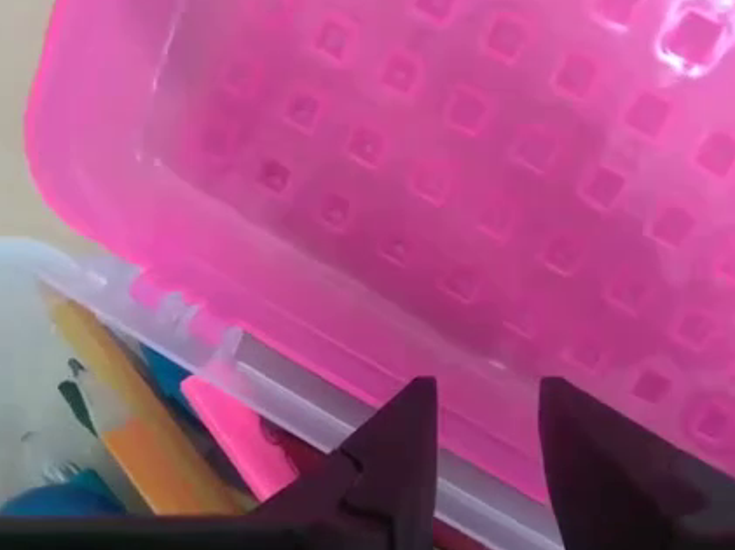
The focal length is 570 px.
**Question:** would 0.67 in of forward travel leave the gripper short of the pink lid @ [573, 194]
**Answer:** Yes.

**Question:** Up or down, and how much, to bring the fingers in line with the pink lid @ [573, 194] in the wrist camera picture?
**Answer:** Up by 1.4 in.

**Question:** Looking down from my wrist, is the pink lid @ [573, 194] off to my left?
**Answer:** No.

